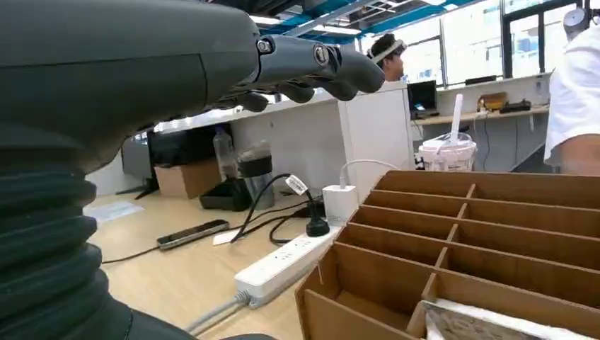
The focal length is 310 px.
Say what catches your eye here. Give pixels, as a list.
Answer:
- card (489, 324)

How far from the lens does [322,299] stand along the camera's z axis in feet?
0.821

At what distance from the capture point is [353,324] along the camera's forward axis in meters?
0.228

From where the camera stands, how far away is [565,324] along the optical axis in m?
0.180

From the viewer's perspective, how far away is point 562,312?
18.0 centimetres

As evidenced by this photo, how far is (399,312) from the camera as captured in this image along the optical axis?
274 mm

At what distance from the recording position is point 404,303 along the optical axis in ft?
0.876

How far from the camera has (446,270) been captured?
22.7 cm
